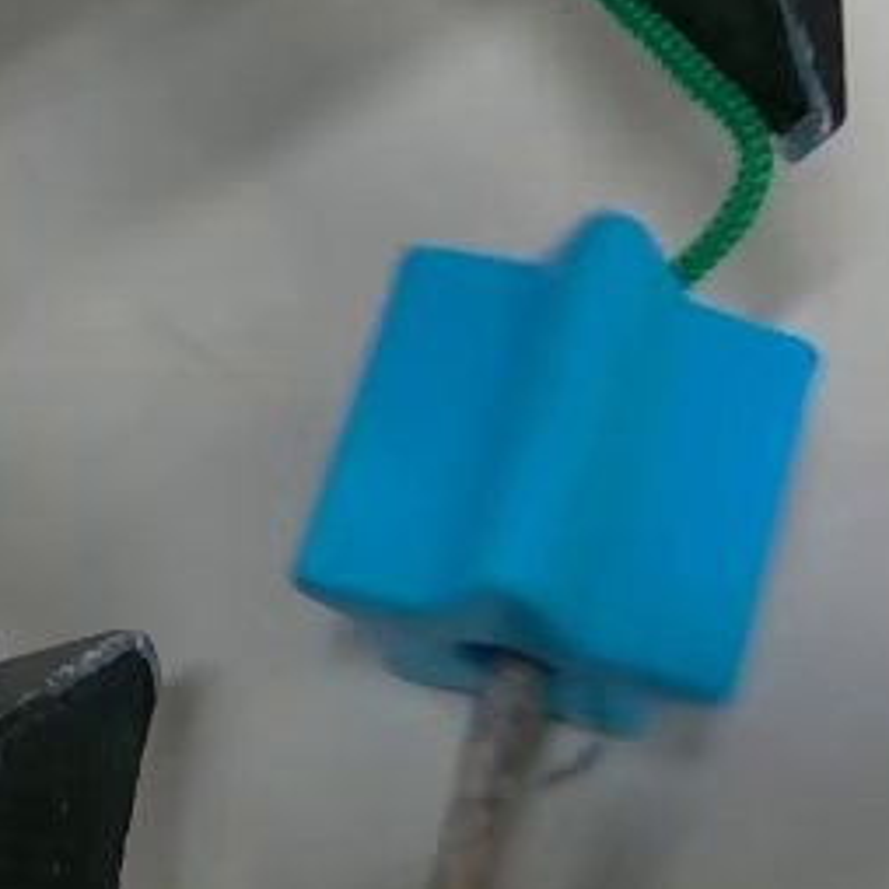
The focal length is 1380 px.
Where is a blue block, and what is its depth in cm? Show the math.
Location: (568, 449)
Edge pixels: (509, 648), (631, 220)
Size in the image = √((631 - 509)² + (648 - 220)²) = 445 px
Actual size ≈ 3.1 cm
Distance from the camera = focal length · actual size / size in the image = 1380 · 3.1 / 445 = 9.6 cm
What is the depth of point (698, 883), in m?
0.104
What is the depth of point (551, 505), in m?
0.090
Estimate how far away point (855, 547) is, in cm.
11.4
